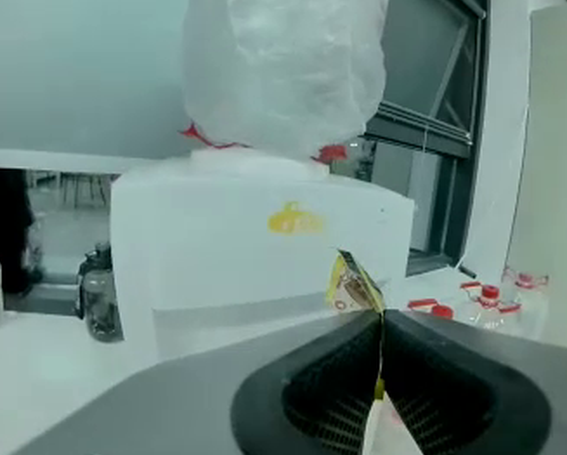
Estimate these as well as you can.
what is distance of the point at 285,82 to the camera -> Around 0.227 m.
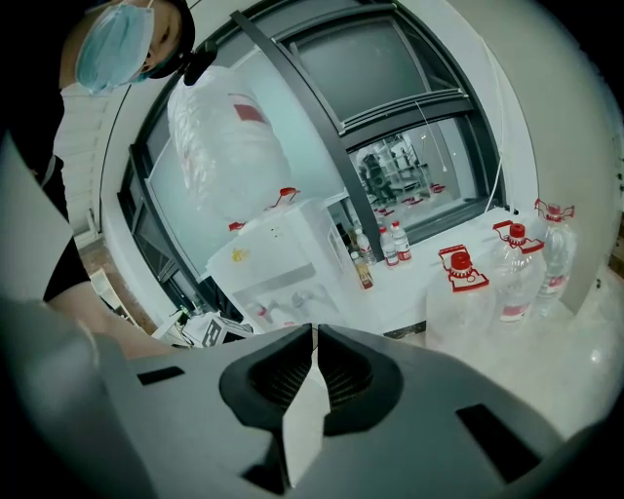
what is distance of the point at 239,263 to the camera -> Around 0.301 m.
